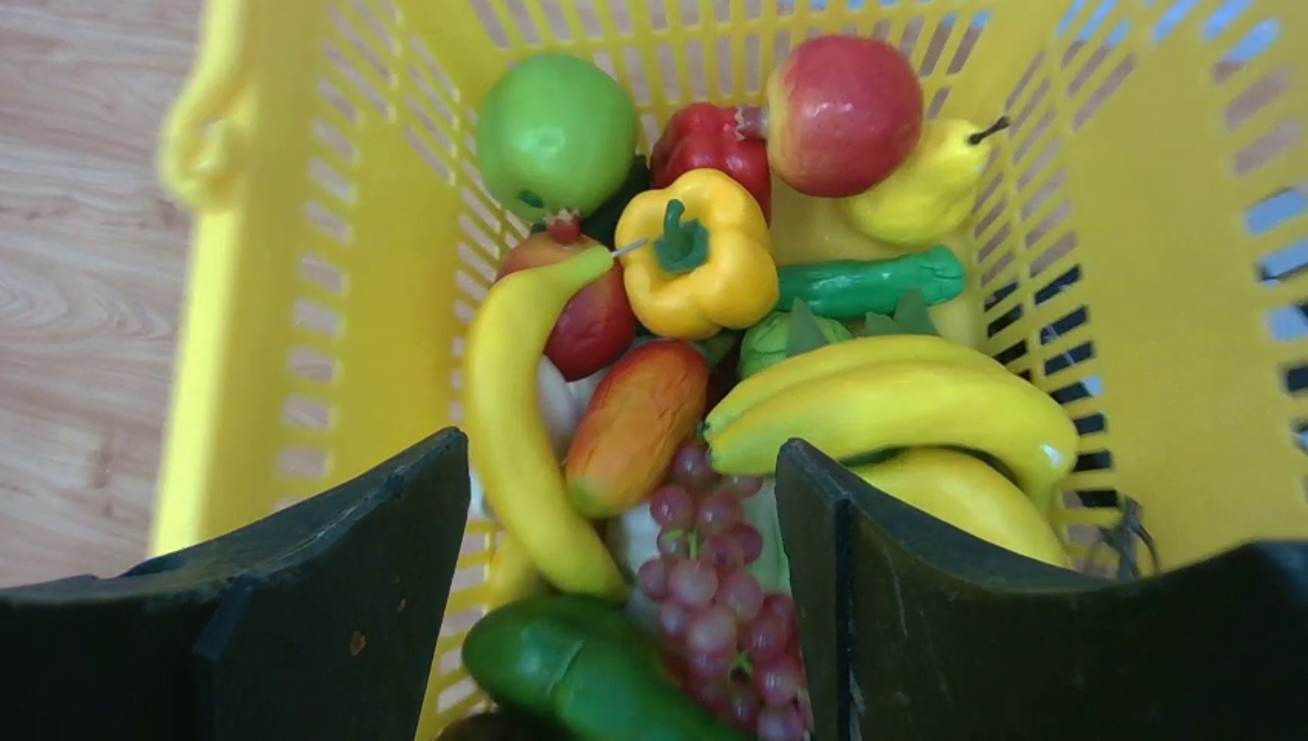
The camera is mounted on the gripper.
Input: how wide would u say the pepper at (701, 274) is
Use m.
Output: approximately 0.067 m
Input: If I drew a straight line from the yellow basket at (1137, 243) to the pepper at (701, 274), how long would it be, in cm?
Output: approximately 16.4 cm
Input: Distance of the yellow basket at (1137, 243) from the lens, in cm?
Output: approximately 23.9 cm
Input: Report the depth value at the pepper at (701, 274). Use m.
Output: approximately 0.292 m
